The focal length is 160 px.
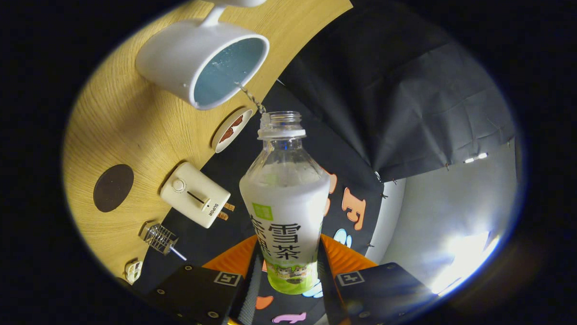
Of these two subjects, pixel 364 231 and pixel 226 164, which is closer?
pixel 226 164

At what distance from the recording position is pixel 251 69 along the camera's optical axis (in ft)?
0.339

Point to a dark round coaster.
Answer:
(113,188)

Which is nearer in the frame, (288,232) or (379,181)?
(288,232)

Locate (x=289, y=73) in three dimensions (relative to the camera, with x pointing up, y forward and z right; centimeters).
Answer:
(61.4, 80.9, 0.4)

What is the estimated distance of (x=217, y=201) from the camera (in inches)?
13.31

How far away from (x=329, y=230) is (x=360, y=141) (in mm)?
744

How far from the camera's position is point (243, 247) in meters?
0.108

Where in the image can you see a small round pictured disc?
(231, 130)

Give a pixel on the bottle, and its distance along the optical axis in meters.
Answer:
(285, 201), 0.078 meters

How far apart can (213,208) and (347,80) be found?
92.8cm

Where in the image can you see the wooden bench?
(123, 130)

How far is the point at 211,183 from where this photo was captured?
0.349 meters

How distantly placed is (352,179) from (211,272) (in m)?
1.137

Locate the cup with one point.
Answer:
(201, 62)

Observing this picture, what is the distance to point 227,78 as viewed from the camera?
0.104 metres

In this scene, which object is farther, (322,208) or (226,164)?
(226,164)

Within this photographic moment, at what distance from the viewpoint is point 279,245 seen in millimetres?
92

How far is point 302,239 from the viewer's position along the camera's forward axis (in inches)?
3.57

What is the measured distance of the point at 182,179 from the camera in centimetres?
30.3

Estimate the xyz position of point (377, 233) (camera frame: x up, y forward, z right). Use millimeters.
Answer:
(-785, 1213, 877)

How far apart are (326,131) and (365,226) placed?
0.896 metres
